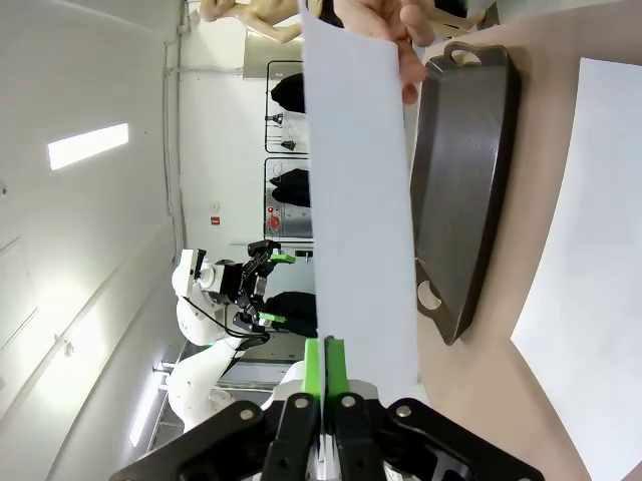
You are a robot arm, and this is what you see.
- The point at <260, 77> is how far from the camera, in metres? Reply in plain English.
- Looks like 3.47 metres.
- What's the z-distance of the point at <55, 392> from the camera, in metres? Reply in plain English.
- The point at <55, 392> sits about 1.88 metres away.
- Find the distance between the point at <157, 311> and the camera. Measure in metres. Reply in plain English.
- About 3.78 metres.
